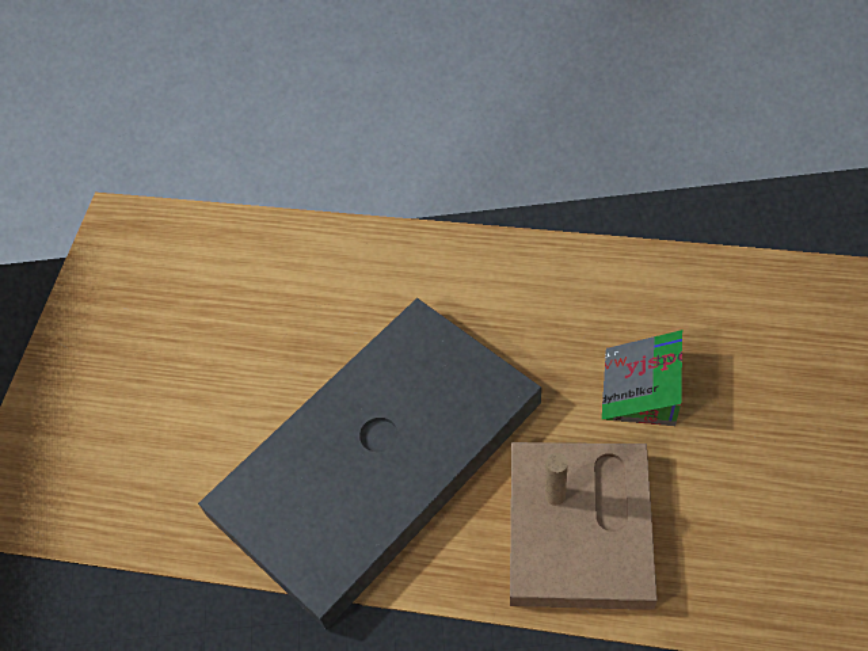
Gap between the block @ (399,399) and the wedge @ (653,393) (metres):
0.041
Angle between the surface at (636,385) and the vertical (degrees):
57
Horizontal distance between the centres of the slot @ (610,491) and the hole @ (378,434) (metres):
0.152
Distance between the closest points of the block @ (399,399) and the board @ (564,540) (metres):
0.009
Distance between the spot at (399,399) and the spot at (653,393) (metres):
0.166
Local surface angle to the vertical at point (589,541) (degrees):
90
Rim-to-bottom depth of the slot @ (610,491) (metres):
0.004
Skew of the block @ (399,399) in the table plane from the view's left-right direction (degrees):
47
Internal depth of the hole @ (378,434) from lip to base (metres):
0.005
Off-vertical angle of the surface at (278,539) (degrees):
90
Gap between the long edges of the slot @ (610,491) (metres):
0.019
